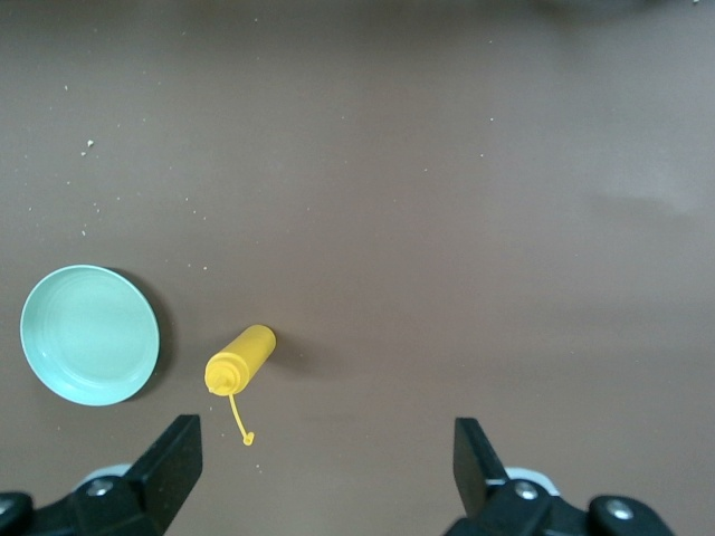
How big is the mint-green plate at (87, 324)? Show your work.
Actual size ≈ 19.8 cm
Edges: (29, 295), (150, 375)
Size in the image = √((150 − 29)² + (375 − 295)²) = 145 px
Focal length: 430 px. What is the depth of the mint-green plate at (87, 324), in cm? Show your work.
Depth = focal length × actual size ÷ size in the image = 430 × 19.8 ÷ 145 = 58.7 cm
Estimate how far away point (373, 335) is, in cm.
58.2
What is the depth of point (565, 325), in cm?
56.3
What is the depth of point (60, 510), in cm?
10.2
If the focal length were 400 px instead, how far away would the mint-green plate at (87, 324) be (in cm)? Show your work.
Depth = focal length × actual size ÷ size in the image = 400 × 19.8 ÷ 145 = 54.6 cm
